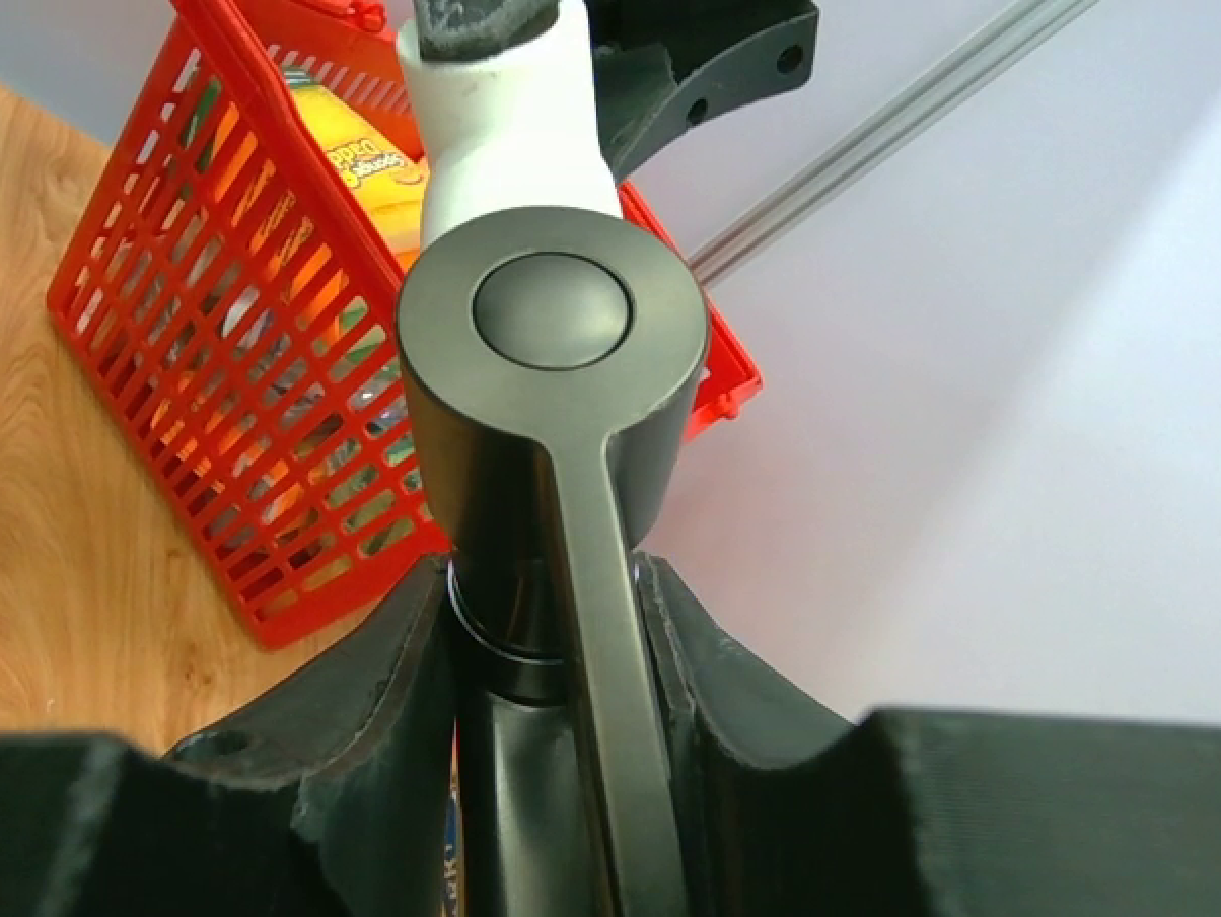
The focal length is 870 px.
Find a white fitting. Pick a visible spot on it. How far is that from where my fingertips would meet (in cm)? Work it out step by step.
Where the fingertips would meet: at (506, 587), depth ~ 14.9 cm
White fitting: at (504, 110), depth ~ 14.4 cm
Forward = object depth - fingertip depth = 14.4 - 14.9 = -0.5 cm
Right of the fingertips ~ 0.0 cm
Down from the fingertips ~ -8.0 cm
Straight-line distance = sqrt(forward**2 + right**2 + down**2) = sqrt((-0.5)**2 + 0.0**2 + (-8.0)**2) = 8.0 cm
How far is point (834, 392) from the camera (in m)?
0.79
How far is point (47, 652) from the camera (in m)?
0.42
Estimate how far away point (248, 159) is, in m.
0.40
